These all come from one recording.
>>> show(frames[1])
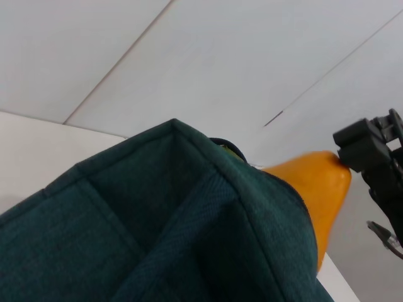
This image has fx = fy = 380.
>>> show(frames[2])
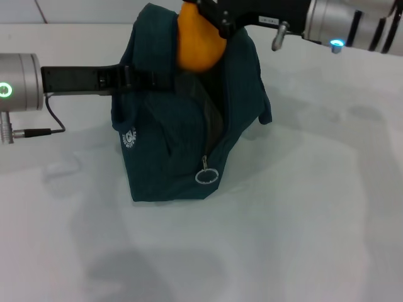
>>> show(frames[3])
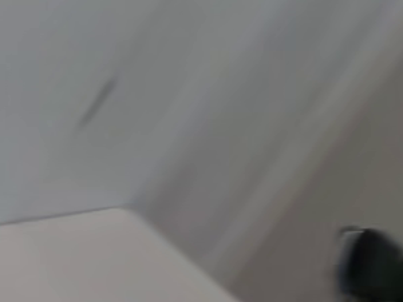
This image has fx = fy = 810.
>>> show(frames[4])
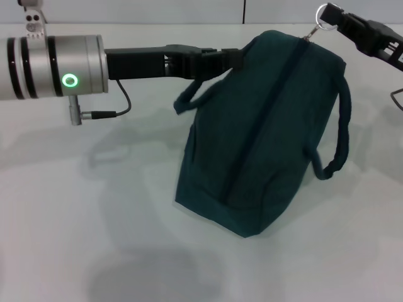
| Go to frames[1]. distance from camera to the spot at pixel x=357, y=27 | 0.58 metres |
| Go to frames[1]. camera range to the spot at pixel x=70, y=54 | 0.36 metres |
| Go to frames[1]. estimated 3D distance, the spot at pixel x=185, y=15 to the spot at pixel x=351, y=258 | 1.49 metres |
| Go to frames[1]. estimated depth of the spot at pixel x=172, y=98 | 0.50 metres |
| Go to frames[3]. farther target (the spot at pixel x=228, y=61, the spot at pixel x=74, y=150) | The spot at pixel x=228, y=61 |
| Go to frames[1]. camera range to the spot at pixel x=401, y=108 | 1.07 metres |
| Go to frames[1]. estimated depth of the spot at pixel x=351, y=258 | 1.60 metres |
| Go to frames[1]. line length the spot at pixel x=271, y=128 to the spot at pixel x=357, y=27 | 0.23 metres |
